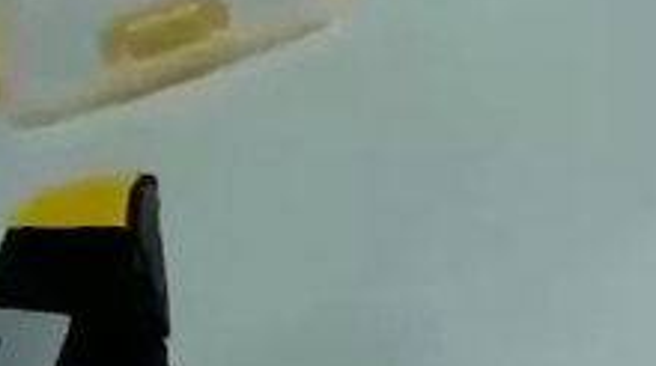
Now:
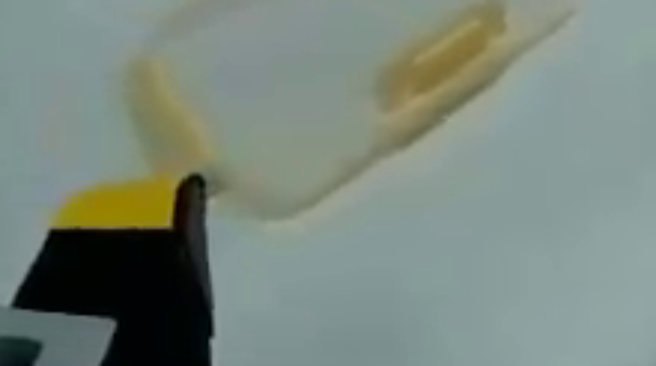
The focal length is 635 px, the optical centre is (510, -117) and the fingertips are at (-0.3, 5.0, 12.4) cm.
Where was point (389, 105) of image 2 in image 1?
[109, 60]
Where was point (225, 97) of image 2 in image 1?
[26, 41]
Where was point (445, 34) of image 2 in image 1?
[159, 11]
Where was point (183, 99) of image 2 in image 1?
out of view
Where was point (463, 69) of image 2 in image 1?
[185, 48]
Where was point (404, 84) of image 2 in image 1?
[120, 46]
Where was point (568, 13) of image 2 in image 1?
[314, 26]
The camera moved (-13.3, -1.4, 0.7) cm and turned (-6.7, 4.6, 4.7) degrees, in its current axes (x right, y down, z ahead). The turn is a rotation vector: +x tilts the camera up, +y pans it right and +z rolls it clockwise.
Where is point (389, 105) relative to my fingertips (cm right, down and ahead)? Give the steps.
Match in image 1: (109, 60)
Lens distortion: too large to triangulate
Depth by eye ~ 20.1 cm
Right of the camera ~ -4.1 cm
Down from the camera ~ 7.5 cm
From the fingertips = (right, down, depth) - fingertips = (-4.1, 7.5, 20.1) - (-0.3, 5.0, 12.4) = (-3.8, 2.5, 7.7) cm
If I closed now, would that point be between the fingertips? no
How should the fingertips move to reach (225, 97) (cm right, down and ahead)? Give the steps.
Match in image 1: (26, 41)
Lens distortion: too large to triangulate
Depth by eye ~ 21.6 cm
Right of the camera ~ -11.0 cm
Down from the camera ~ 8.2 cm
From the fingertips = (right, down, depth) - fingertips = (-11.0, 8.2, 21.6) - (-0.3, 5.0, 12.4) = (-10.7, 3.2, 9.2) cm
If I closed now, would that point be between the fingertips? no
